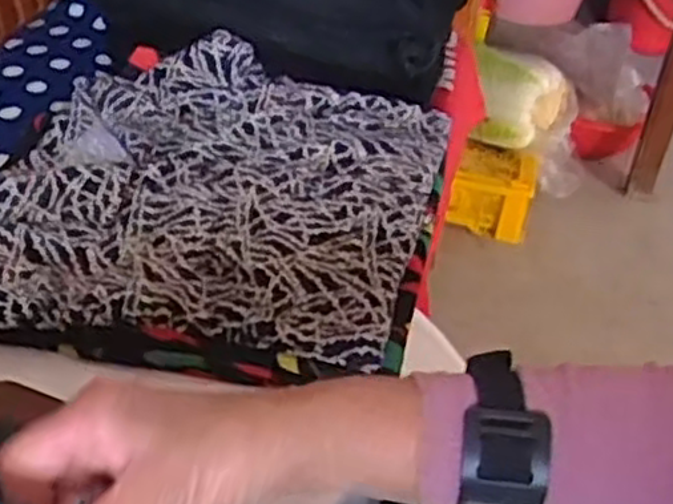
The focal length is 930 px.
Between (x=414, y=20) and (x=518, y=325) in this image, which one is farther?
(x=518, y=325)

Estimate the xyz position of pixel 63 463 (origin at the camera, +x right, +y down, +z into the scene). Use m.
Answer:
(-0.112, 0.087, 0.384)

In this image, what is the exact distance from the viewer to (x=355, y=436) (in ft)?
1.27

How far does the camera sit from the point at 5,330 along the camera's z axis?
609mm

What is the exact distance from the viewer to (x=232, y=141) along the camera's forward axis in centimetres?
78.0

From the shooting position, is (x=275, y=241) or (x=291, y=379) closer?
(x=291, y=379)

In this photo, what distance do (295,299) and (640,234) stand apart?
0.93 meters

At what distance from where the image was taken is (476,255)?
1.28m

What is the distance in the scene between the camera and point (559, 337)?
1.26m

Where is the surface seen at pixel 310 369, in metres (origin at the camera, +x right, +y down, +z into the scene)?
(-0.017, 0.074, 0.597)

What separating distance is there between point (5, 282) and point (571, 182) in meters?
1.00

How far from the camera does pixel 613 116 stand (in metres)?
1.54

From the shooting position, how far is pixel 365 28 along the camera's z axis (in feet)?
2.82

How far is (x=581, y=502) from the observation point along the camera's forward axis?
0.39m

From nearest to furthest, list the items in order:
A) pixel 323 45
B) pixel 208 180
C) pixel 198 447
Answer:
pixel 198 447 < pixel 208 180 < pixel 323 45

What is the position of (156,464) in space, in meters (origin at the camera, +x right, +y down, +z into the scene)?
(-0.073, 0.086, 0.379)

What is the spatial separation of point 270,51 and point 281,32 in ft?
0.08

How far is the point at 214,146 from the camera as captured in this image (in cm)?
76.8

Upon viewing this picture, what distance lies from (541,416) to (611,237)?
104.8cm

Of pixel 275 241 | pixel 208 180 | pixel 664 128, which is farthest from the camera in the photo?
pixel 664 128

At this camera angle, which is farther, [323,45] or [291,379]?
[323,45]

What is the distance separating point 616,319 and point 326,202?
2.366ft

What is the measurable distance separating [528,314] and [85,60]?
2.149ft
